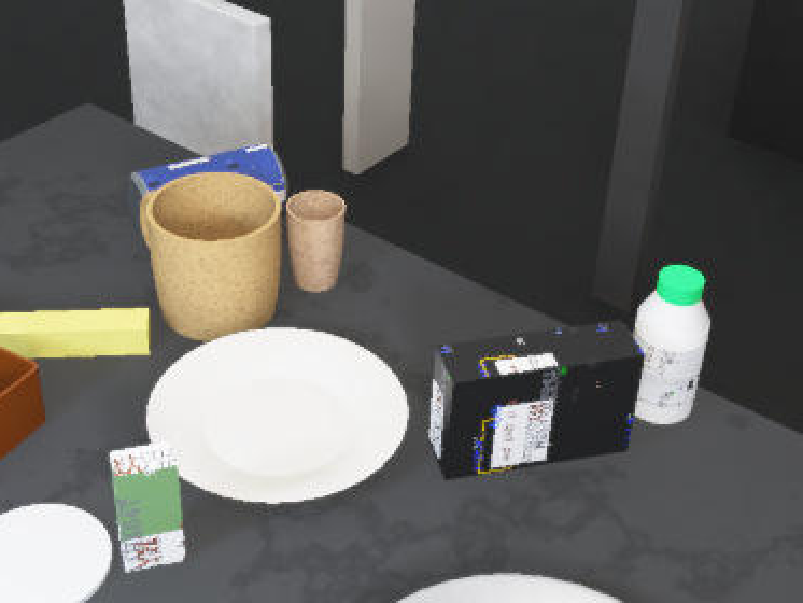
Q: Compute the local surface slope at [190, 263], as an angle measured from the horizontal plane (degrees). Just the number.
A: 89
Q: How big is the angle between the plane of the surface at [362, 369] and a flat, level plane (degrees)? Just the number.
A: 22
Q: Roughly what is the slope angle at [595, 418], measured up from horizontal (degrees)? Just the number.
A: 90
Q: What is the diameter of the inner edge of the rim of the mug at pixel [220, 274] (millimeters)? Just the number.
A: 92
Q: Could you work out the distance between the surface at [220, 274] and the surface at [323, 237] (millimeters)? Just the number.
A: 99
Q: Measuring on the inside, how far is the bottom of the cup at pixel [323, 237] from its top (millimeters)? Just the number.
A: 65
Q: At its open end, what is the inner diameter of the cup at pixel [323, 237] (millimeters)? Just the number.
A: 43
